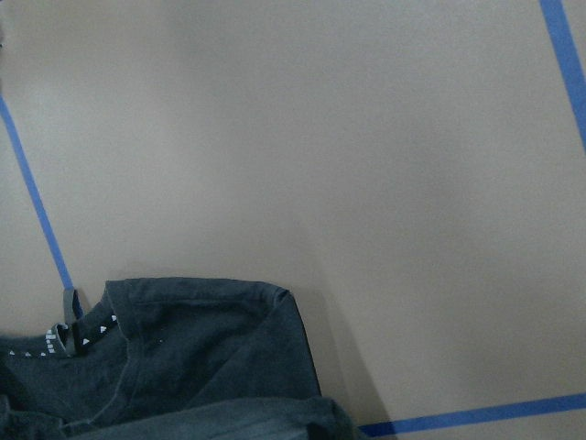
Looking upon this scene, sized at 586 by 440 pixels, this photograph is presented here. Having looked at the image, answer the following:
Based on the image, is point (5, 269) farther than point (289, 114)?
Yes

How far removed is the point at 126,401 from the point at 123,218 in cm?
15.6

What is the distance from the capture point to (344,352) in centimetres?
29.6

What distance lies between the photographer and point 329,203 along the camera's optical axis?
28.5 centimetres

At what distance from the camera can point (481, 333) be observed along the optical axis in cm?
26.7

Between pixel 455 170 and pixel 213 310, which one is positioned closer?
pixel 455 170

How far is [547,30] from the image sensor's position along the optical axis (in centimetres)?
23.4

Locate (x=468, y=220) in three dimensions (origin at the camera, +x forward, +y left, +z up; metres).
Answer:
(0.260, -0.107, -0.001)

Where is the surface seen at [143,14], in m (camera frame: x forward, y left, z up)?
(0.310, 0.111, 0.150)

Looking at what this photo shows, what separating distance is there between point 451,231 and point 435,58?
0.346ft

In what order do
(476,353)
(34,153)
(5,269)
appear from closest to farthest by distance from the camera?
(476,353) < (34,153) < (5,269)

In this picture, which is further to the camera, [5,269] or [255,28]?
[5,269]

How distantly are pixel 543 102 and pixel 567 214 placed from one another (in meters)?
0.07

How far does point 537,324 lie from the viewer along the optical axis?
0.26m

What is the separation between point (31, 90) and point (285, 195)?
0.779 ft

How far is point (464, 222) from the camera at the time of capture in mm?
261

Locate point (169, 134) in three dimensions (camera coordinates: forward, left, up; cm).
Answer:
(31.6, 9.3, 6.3)

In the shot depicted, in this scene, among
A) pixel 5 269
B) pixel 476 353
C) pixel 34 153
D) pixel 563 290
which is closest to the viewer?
pixel 563 290

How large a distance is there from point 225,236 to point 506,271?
189mm

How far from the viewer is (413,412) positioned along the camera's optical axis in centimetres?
28.7

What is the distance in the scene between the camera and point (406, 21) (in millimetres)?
256

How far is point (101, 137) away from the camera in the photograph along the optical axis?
33.5 centimetres

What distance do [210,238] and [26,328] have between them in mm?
217
